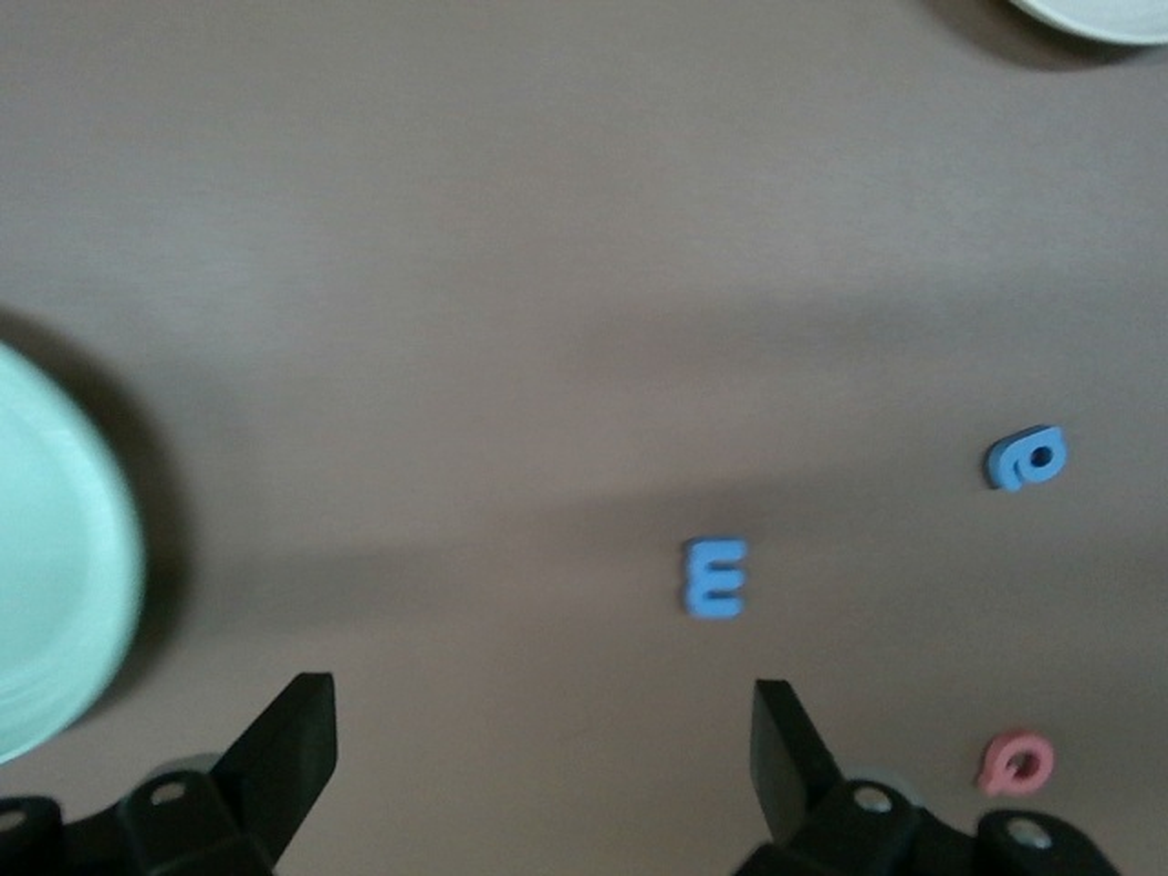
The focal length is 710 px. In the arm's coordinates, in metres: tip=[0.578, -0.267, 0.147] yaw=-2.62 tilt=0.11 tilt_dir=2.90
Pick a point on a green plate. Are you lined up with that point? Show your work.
Green plate: at (70, 533)
Where the gripper would land: (538, 528)
Error right in the image ≈ -0.194 m
Error up in the image ≈ 0.010 m
Image right, in the arm's axes = (cos(yaw), sin(yaw)) = (cos(-2.62), sin(-2.62)) = (-0.867, -0.498)
Image up, in the arm's axes = (-sin(yaw), cos(yaw)) = (0.498, -0.867)
Move = error right × image right + error up × image up = -0.194 × (-0.867, -0.498) + 0.010 × (0.498, -0.867) = (0.173, 0.088) m
New position = tip + move = (0.578, -0.267) + (0.173, 0.088) = (0.751, -0.179) m
Distance to move = √(0.173² + 0.088²) = 0.194 m
Lined up (within 0.02 m)? 0.194 ≥ 0.02, so no
